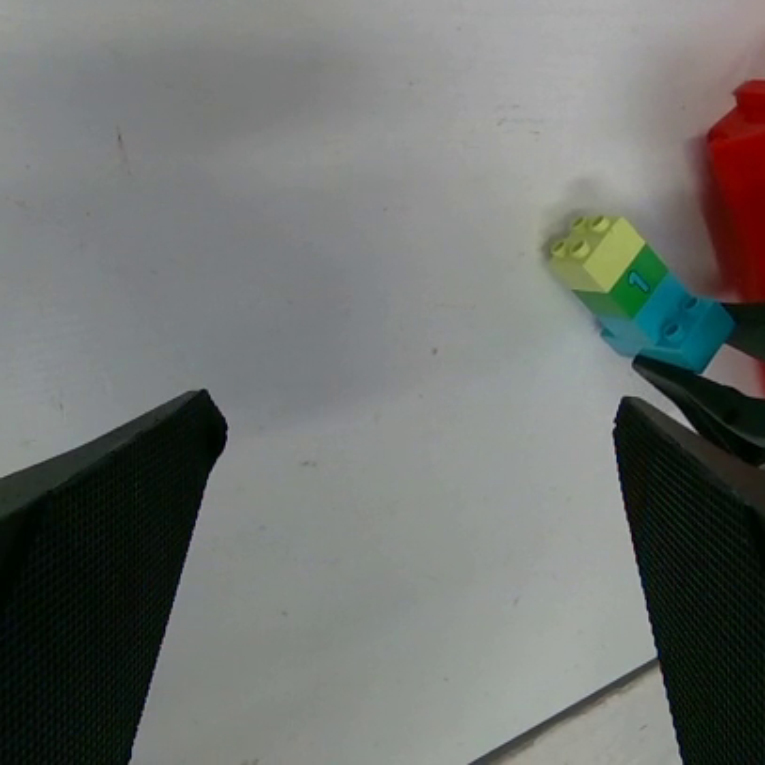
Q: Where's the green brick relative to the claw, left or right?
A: right
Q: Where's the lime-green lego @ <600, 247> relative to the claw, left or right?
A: right
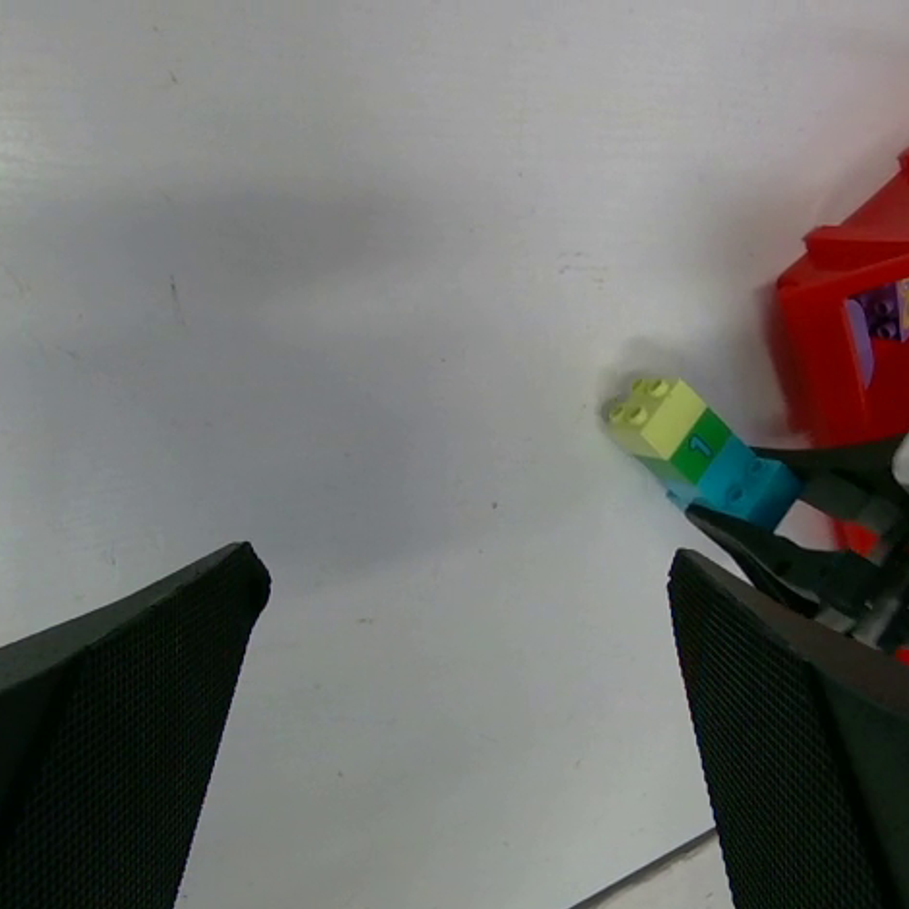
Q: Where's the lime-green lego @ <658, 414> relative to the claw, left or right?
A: right
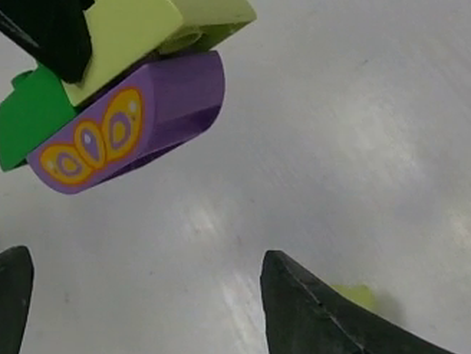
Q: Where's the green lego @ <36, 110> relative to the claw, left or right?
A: left
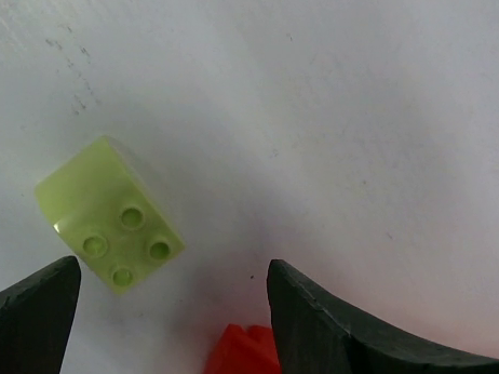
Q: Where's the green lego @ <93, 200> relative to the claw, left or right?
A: left
